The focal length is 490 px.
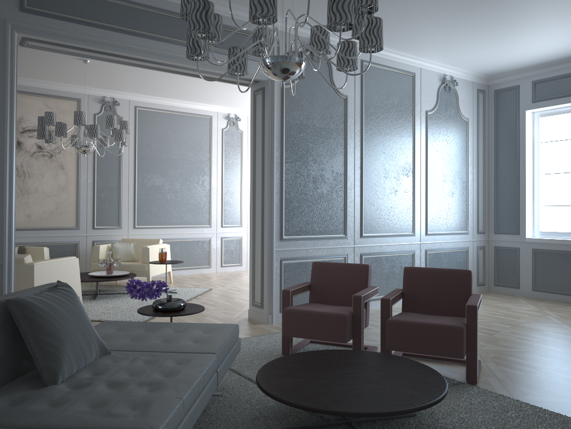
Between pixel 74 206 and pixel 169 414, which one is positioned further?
pixel 74 206

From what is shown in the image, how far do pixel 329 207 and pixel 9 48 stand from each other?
2946 mm

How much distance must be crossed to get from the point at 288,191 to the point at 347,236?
839 millimetres

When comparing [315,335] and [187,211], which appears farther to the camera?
[187,211]

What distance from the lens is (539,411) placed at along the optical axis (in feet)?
8.13

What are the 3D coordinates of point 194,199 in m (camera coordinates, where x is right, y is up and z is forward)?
(-1.46, 0.11, 7.98)

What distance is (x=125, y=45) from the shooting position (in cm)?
369

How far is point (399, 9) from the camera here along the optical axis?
167 inches

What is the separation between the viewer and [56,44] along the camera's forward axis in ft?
11.5

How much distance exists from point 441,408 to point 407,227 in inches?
124

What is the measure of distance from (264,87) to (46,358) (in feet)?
10.6

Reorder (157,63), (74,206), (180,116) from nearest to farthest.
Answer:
1. (157,63)
2. (74,206)
3. (180,116)

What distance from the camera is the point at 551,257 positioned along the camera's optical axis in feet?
18.8

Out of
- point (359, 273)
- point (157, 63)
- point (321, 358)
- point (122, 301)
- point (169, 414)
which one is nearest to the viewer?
point (169, 414)

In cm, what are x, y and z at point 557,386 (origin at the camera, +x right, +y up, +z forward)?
(158, -105, 288)

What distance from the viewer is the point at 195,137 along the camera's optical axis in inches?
314

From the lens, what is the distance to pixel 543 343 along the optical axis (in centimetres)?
381

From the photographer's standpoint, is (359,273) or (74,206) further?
(74,206)

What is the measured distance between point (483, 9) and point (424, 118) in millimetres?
1596

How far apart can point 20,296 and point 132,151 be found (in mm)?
5813

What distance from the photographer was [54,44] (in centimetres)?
350

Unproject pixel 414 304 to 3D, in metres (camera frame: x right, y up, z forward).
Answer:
(0.88, -0.67, 3.37)

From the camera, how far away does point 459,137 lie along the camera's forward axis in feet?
19.9
